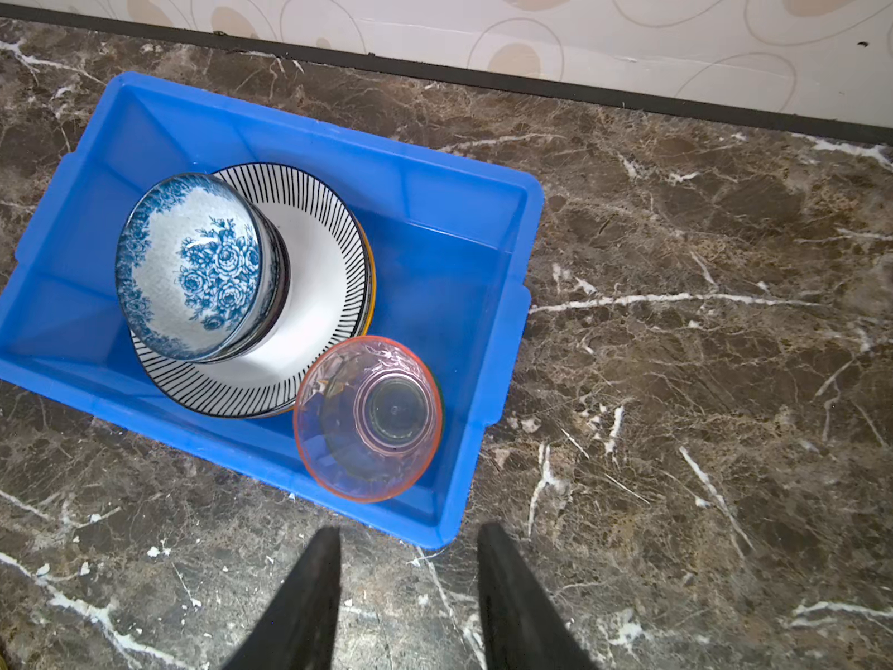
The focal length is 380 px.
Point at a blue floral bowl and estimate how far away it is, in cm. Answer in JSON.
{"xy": [203, 266], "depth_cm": 29.7}
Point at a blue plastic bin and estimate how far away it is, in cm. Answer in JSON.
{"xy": [449, 213], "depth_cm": 32.8}
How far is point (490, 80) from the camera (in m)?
0.407
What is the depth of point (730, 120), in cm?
37.2
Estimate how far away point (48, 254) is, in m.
0.289
